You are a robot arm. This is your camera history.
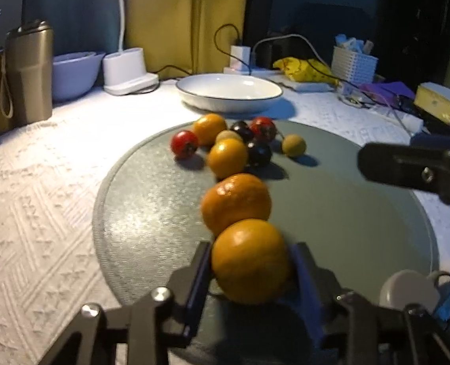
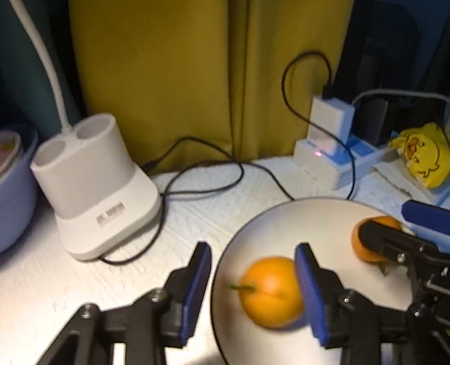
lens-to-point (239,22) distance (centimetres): 18
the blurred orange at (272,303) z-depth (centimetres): 12
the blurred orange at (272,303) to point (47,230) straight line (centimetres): 22
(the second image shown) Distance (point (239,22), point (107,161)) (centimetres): 17
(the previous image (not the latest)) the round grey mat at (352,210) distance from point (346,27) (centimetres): 79
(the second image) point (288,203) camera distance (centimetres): 18
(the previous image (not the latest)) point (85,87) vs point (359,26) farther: point (359,26)
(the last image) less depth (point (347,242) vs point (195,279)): point (195,279)
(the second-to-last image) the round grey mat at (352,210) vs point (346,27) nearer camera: round grey mat at (352,210)
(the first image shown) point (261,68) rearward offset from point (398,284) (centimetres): 43
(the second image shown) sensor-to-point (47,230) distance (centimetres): 19
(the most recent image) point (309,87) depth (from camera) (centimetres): 23
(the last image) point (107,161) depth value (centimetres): 19
